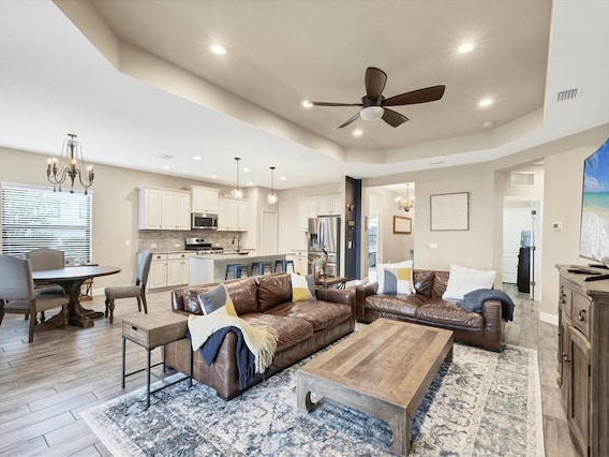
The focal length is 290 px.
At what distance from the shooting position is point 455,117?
4364 millimetres

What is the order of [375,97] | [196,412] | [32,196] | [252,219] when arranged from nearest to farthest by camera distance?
[196,412] < [375,97] < [32,196] < [252,219]

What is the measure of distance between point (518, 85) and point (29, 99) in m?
5.60

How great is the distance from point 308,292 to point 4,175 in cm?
577

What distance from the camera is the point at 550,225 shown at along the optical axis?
14.5 feet

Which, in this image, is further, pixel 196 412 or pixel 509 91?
pixel 509 91

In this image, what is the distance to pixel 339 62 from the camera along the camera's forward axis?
297 cm

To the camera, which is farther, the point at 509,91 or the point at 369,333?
the point at 509,91

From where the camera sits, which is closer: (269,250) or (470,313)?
(470,313)

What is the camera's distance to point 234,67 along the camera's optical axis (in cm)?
307

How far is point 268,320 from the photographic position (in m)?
3.02

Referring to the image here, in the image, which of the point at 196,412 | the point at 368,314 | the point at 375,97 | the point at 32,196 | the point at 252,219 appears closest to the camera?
the point at 196,412

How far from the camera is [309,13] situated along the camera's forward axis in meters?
2.29

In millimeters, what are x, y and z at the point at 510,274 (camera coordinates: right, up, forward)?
(5334, -1173, 7574)

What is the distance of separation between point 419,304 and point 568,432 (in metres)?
2.01

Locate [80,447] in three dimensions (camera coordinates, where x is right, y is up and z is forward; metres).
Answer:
(-1.40, -1.37, 1.81)

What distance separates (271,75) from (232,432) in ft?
10.9

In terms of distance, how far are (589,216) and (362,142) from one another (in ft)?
12.6

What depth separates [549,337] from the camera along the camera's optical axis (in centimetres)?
388

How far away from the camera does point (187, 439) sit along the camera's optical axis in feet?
6.18

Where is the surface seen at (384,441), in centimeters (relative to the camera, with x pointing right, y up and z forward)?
(51, -137, 189)

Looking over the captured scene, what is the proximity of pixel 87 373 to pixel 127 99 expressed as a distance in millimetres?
2846

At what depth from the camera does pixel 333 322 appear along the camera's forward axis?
11.4 ft
